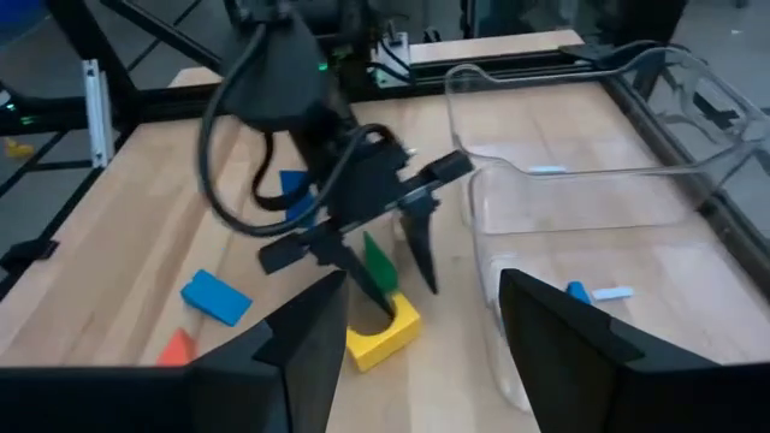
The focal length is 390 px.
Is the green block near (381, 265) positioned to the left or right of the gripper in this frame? Left
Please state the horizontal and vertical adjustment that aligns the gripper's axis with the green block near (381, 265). 0.017 metres left, then 0.107 metres down
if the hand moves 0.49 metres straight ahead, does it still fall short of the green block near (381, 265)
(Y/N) N
